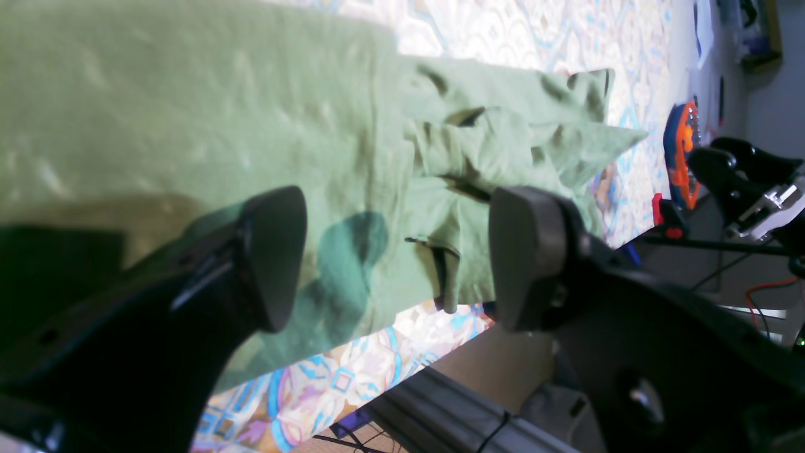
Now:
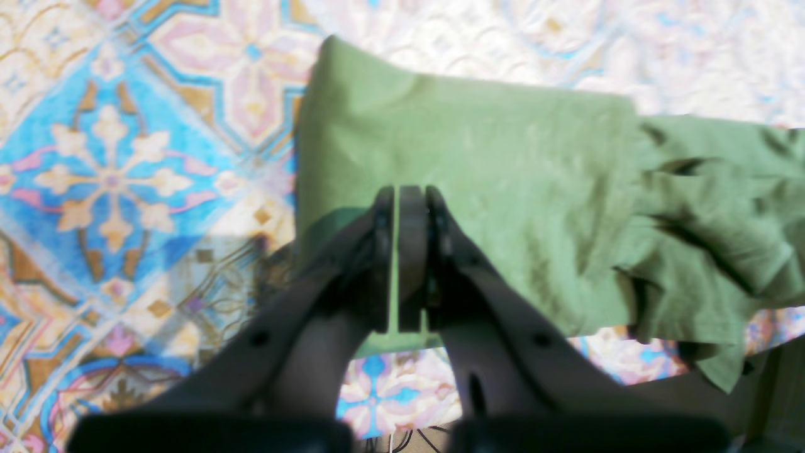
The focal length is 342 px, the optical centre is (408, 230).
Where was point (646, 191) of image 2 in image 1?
[427, 147]
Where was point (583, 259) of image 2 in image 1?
[362, 241]
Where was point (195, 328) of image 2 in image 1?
out of view
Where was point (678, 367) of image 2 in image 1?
[485, 323]
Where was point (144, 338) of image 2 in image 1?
out of view
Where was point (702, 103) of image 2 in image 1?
[483, 47]
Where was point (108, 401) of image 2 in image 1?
out of view
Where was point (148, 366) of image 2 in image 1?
out of view
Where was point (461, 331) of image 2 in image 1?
on the gripper
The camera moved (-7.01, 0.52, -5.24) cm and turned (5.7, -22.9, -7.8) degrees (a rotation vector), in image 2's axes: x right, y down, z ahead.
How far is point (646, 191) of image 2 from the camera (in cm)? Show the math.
Same point in image 1: (427, 147)
Lens distortion: small
Without the rotation = (427, 147) rotated by (-5.7, 22.9, 7.8) degrees = (584, 189)
Disparity in x = 584 − 646 = -62 px
Pixels from centre = 584 − 408 = 176 px
Depth = (focal length × move right − pixels from centre × move ahead) / disparity = (342 × (-7.01) − 176 × (-5.24)) / (-62) = (-2397.42 − (-922.24)) / (-62) = -1475.18 / (-62) = 23.8 cm
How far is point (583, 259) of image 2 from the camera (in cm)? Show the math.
Same point in image 1: (362, 241)
Lens distortion: small
Without the rotation = (362, 241) rotated by (-5.7, 22.9, 7.8) degrees = (497, 279)
Disparity in x = 497 − 583 = -86 px
Pixels from centre = 497 − 408 = 89 px
Depth = (focal length × move right − pixels from centre × move ahead) / disparity = (342 × (-7.01) − 89 × (-5.24)) / (-86) = (-2397.42 − (-466.36)) / (-86) = -1931.06 / (-86) = 22.5 cm
